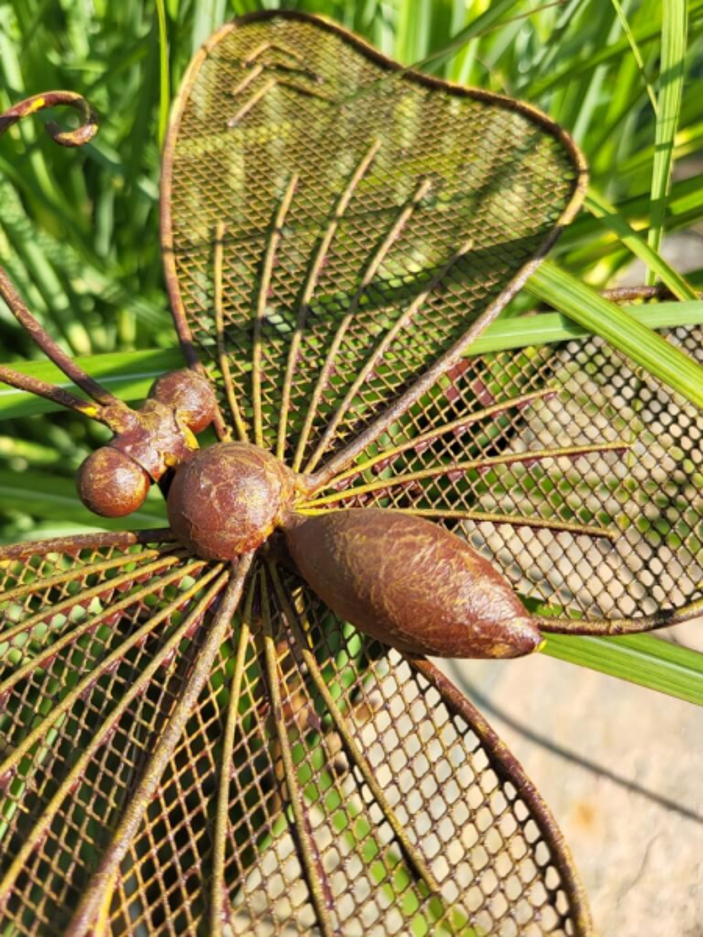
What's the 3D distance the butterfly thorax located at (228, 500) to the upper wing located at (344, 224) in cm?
Around 13.2 cm

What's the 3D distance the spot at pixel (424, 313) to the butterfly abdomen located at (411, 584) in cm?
Around 11.3 cm

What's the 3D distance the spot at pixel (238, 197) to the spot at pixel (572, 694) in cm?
Around 24.8 cm

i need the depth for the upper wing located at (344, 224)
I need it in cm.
Around 41.0 cm

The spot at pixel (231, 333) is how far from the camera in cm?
Around 38.3 cm

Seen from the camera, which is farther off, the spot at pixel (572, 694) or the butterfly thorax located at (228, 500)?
The spot at pixel (572, 694)

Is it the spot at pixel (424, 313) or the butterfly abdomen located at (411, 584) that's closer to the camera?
The butterfly abdomen located at (411, 584)

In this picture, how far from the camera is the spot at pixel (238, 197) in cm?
Around 42.4 cm

